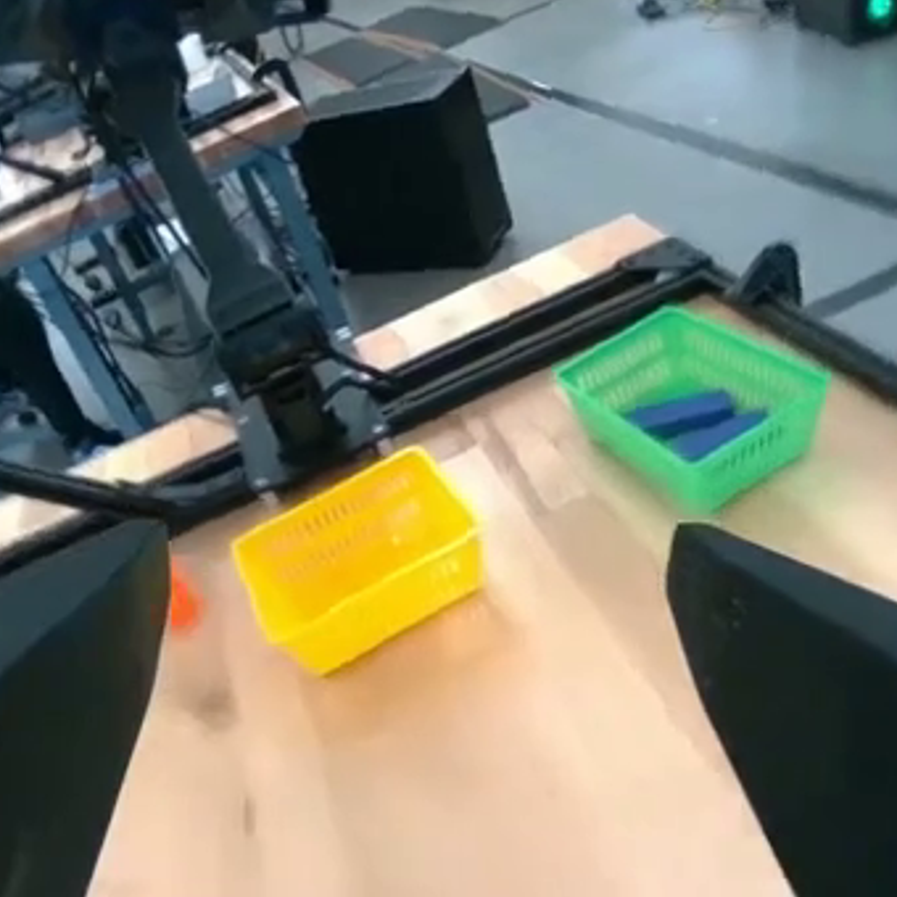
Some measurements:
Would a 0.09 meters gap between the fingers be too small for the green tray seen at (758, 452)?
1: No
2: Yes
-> 2
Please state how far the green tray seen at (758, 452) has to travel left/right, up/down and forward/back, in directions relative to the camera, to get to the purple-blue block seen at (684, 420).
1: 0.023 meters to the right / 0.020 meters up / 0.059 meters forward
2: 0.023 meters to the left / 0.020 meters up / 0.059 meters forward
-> 2
